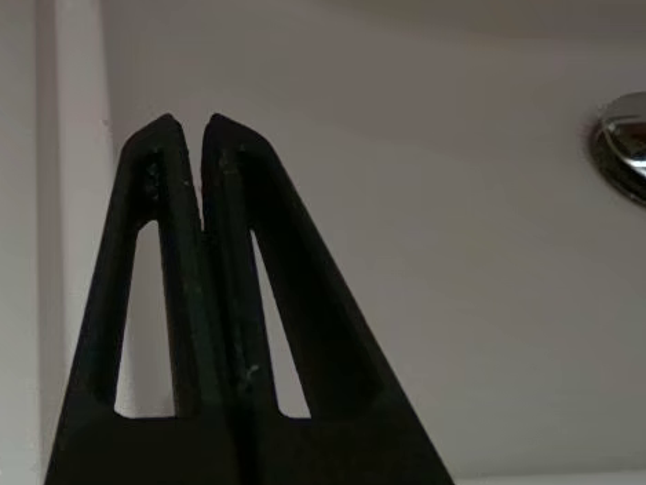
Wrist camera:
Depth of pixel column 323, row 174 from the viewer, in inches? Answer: 17.0 in
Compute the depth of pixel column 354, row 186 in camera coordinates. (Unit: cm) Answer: 43.4 cm
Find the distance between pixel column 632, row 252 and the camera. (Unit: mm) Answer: 461 mm
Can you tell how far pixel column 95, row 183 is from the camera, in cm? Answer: 24.2 cm
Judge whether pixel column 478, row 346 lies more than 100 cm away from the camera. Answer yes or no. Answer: no
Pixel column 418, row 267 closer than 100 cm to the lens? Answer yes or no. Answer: yes
